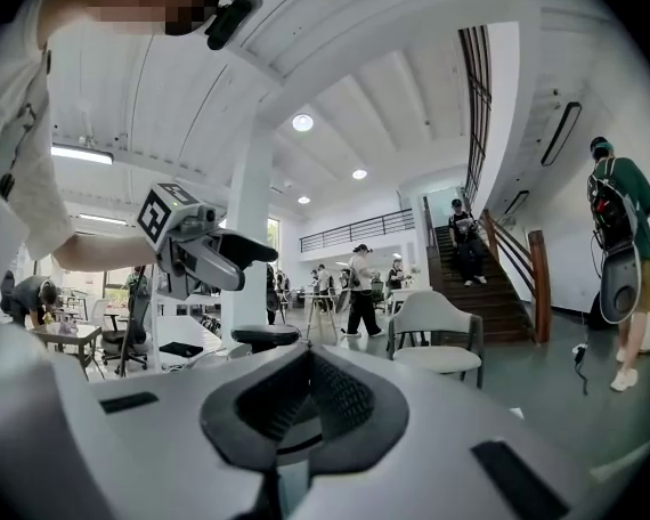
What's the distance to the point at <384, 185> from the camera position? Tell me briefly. From where the picture was taken, the point at <384, 185> is about 255 inches away.
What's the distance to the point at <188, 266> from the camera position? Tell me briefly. From where the picture was taken, the point at <188, 266> is about 7 inches away.
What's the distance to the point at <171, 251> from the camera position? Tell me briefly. From where the picture was taken, the point at <171, 251> is about 7 inches away.
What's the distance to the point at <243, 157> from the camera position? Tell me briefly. From where the picture was taken, the point at <243, 157> is about 46 inches away.
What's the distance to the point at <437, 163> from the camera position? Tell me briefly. From where the picture was taken, the point at <437, 163> is about 209 inches away.
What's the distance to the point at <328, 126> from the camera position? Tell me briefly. From where the picture was taken, the point at <328, 126> is about 189 inches away.
